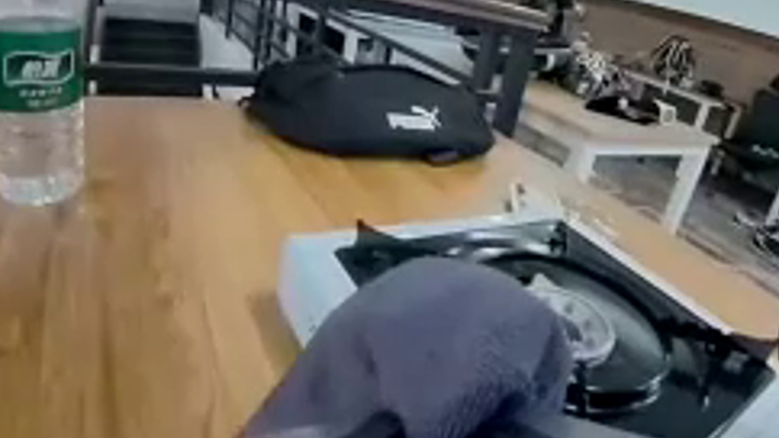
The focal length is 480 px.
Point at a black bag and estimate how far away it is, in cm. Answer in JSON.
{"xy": [336, 107], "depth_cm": 64.7}
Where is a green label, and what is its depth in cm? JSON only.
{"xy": [33, 75], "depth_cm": 33.6}
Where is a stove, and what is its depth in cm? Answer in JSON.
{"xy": [664, 371], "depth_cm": 24.3}
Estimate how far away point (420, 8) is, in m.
1.006
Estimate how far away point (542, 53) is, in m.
1.768
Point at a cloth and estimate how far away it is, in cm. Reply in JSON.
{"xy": [442, 342], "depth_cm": 9.8}
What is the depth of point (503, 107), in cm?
128.1
